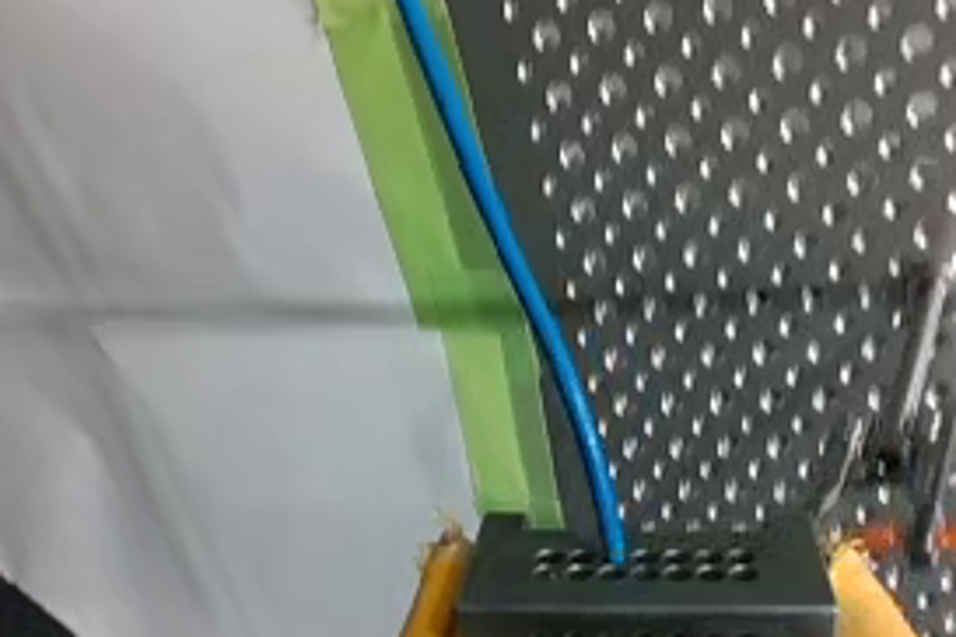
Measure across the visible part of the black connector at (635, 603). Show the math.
Actual size ≈ 4.0 cm
Opposite edges: (460, 603), (835, 603)
Apparent size = 835 - 460 = 375 px
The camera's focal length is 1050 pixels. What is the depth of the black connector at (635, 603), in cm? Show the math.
Depth = focal length · actual size / apparent size = 1050 · 4.0 / 375 = 11.2 cm
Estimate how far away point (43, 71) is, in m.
0.436
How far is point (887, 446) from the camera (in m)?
0.259
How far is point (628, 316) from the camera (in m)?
0.396
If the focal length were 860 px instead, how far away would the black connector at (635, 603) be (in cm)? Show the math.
Depth = focal length · actual size / apparent size = 860 · 4.0 / 375 = 9.2 cm
